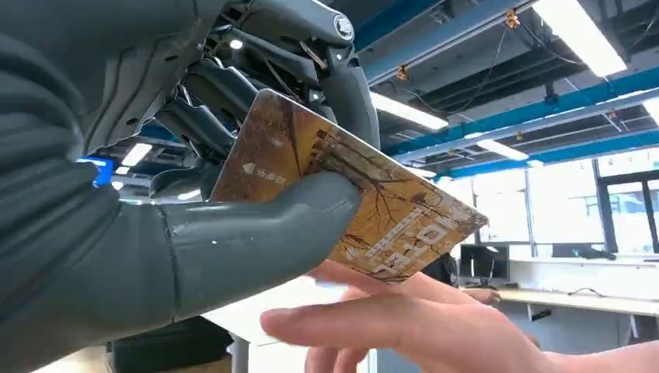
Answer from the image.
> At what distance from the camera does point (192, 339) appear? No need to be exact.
Looks like 68 centimeters.
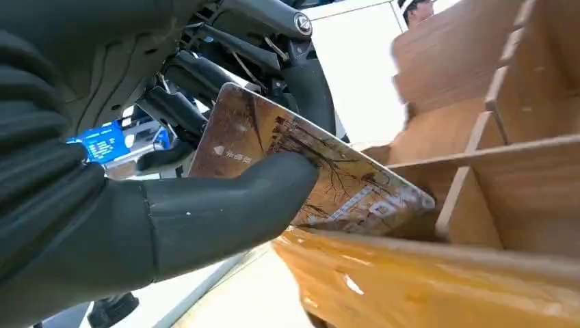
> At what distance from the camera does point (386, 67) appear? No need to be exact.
Looks like 47 centimeters.
